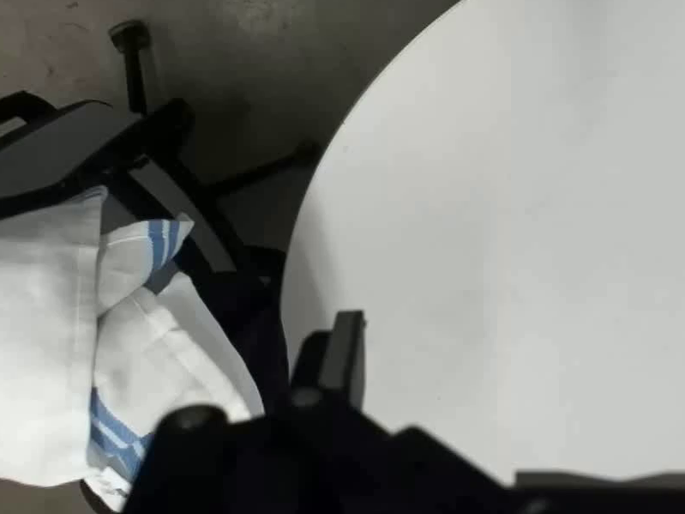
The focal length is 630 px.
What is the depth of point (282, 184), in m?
1.525
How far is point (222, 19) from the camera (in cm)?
137.8
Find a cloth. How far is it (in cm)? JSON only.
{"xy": [43, 355], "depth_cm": 38.7}
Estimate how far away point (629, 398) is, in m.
0.822
